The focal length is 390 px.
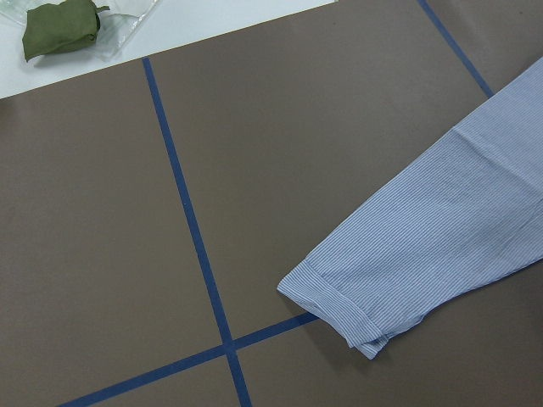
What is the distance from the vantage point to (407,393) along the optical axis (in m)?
0.368

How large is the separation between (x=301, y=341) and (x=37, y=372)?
10.26 inches

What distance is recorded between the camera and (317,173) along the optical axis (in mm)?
463

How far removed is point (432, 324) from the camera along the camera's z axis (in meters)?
0.393

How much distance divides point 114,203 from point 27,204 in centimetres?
10.2

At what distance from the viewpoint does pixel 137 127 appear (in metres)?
0.496

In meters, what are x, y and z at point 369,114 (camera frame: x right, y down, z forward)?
(0.122, -0.114, 0.493)

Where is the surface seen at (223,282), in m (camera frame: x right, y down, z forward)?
(-0.051, 0.081, 0.415)

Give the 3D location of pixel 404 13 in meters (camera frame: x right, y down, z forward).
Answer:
(0.188, -0.274, 0.560)

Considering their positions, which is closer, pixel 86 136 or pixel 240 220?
pixel 240 220

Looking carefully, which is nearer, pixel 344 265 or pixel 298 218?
pixel 344 265

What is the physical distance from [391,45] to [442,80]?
84 millimetres

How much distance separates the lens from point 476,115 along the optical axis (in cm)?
48.3

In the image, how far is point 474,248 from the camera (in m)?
0.420

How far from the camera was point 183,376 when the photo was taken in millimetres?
380

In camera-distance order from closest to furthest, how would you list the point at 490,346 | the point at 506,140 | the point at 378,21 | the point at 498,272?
the point at 490,346 < the point at 498,272 < the point at 506,140 < the point at 378,21

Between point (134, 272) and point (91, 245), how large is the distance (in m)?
0.061

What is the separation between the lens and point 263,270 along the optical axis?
1.376 feet

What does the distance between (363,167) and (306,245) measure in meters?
0.118

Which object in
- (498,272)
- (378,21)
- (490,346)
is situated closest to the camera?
(490,346)

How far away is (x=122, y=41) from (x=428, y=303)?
0.634 meters

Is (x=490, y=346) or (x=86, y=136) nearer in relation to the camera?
(x=490, y=346)

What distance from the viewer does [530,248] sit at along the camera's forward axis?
16.52 inches
